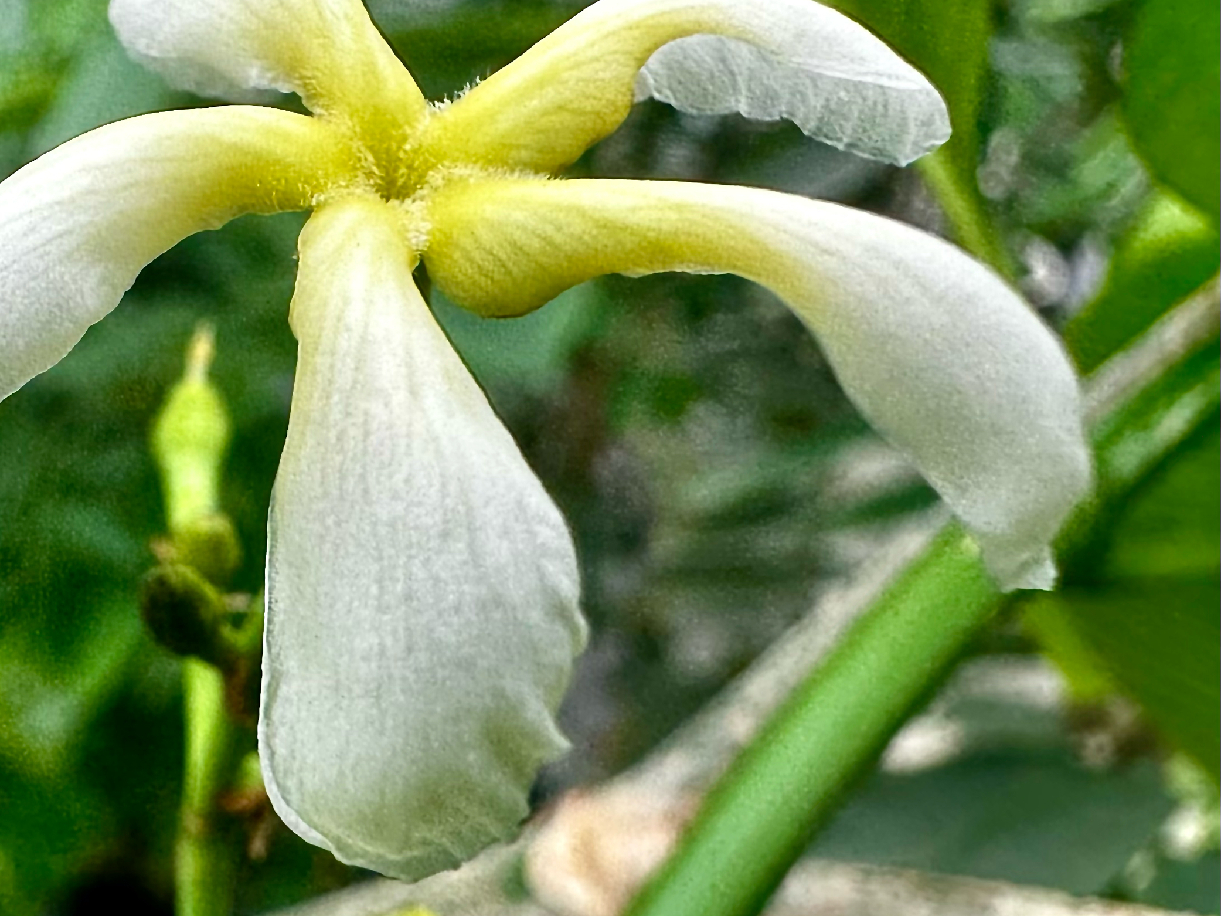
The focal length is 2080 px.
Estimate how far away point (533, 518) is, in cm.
8.1
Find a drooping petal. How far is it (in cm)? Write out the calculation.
Location: (405, 577)
Edges: (368, 202), (429, 868)
Size in the image = √((429 − 368)² + (868 − 202)²) = 669 px
True size ≈ 2.6 cm
Distance from the camera = focal length × true size ÷ size in the image = 2080 × 2.6 ÷ 669 = 8.1 cm
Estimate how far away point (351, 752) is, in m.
0.080
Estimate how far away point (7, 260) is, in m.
0.086
